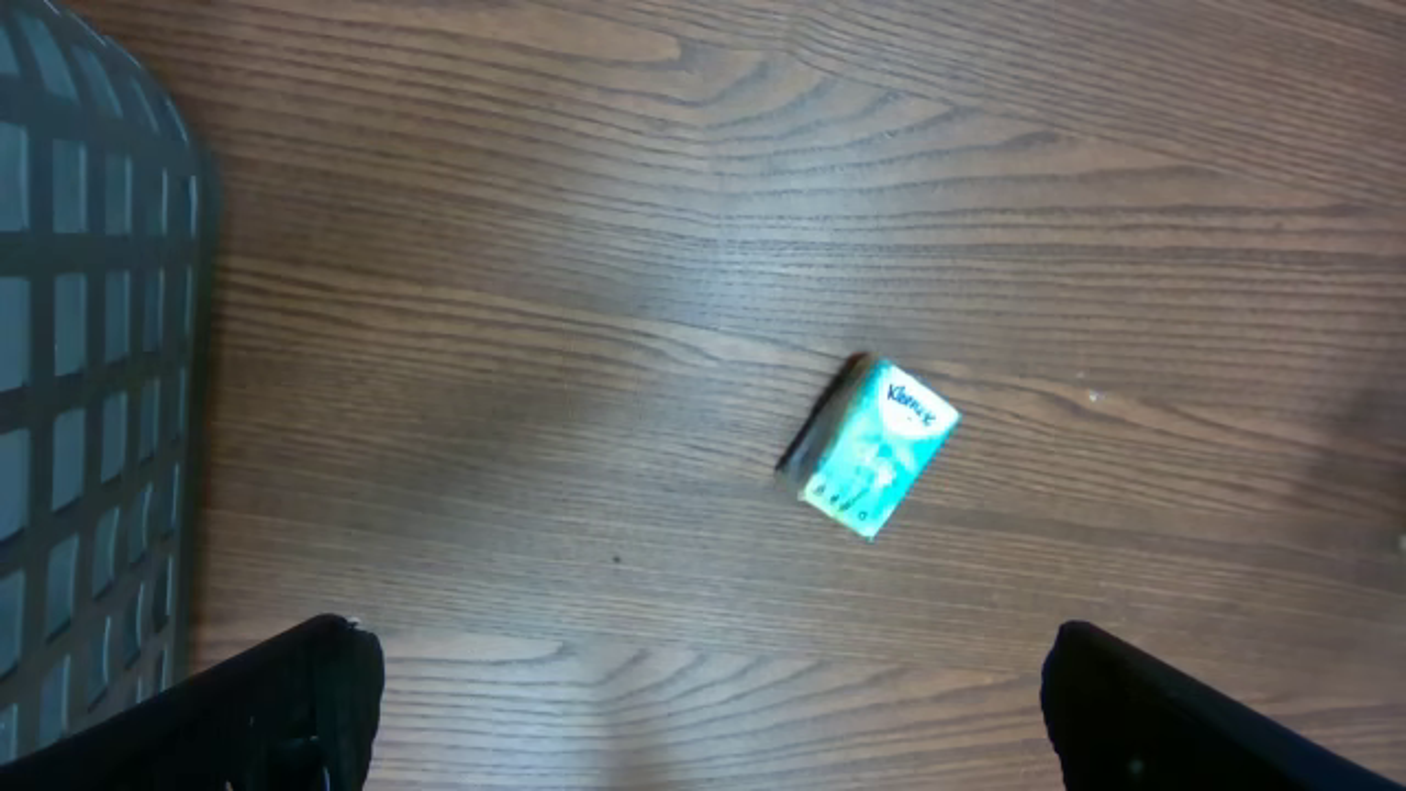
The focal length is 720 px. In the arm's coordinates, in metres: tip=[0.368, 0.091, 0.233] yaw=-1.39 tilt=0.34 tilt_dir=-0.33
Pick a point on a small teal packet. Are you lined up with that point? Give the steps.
Small teal packet: at (871, 440)
Spot straight below the gripper: (615, 385)
Error right in the image: about 0.114 m
Error up in the image: about -0.022 m
Image right, in the arm's axes = (cos(yaw), sin(yaw)) = (cos(-1.39), sin(-1.39)) = (0.180, -0.984)
Image up, in the arm's axes = (-sin(yaw), cos(yaw)) = (0.984, 0.180)
Move = error right * image right + error up * image up = 0.114 * (0.180, -0.984) + (-0.022) * (0.984, 0.180) = (-0.001, -0.116) m
Target = tip + move = (0.368, 0.091) + (-0.001, -0.116) = (0.367, -0.025) m
Length of the move = sqrt((-0.001)^2 + (-0.116)^2) = 0.116 m
Lined up (within 0.02 m)? 0.116 >= 0.02, so no
